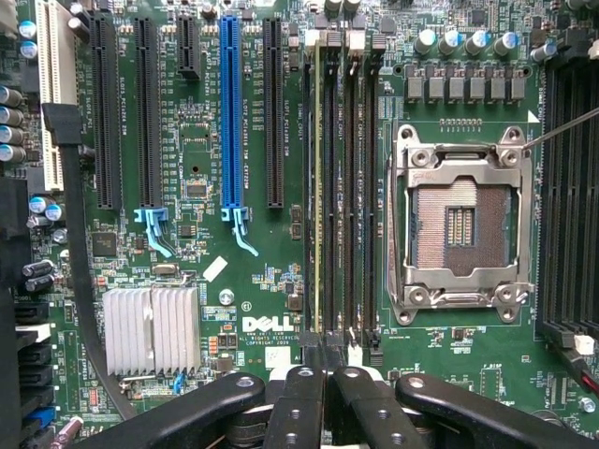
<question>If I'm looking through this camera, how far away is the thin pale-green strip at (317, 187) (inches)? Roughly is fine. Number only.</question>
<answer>7</answer>
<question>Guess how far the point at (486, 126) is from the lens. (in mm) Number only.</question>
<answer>190</answer>
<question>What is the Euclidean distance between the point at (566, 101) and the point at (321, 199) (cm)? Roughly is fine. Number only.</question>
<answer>14</answer>
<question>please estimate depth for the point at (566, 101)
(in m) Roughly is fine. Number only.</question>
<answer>0.19</answer>
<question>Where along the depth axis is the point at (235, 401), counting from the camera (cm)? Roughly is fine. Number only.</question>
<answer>9</answer>
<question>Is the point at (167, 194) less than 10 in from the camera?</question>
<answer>yes</answer>
